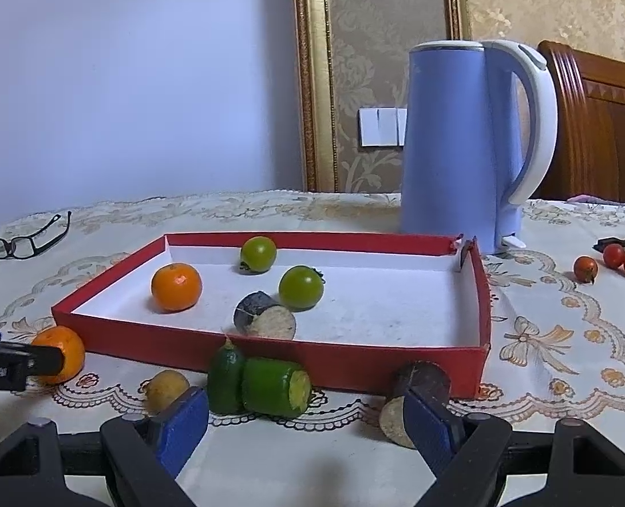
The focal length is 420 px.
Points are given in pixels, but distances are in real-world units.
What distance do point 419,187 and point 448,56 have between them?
14.8 cm

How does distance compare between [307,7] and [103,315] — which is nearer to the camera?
[103,315]

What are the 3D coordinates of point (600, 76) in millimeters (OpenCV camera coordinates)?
(783, -506, 908)

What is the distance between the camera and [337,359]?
0.23 m

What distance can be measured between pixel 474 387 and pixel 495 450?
0.16 metres

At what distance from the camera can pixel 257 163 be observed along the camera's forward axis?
1065 mm

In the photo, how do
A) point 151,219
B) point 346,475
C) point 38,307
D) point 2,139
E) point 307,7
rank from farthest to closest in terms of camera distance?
point 2,139
point 307,7
point 151,219
point 38,307
point 346,475

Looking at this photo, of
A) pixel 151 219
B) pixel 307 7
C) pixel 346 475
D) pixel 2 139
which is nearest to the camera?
pixel 346 475

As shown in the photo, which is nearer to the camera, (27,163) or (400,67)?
(400,67)

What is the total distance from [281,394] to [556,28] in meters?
1.22

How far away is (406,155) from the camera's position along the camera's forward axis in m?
0.48

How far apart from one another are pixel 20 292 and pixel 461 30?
1.01 meters

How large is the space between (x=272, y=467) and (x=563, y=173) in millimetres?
1048

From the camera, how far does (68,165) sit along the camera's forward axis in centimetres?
103.7

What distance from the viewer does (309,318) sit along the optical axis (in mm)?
327

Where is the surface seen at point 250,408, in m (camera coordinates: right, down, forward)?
(-0.034, 0.085, 0.222)

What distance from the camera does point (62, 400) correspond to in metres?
0.24

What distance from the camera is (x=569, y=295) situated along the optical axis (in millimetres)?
338

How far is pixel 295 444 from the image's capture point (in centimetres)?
20.6

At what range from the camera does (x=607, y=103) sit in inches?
35.93

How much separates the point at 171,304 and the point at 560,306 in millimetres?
328

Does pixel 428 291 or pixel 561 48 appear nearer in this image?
pixel 428 291

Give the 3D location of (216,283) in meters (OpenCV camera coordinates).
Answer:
(-0.091, 0.027, 0.397)
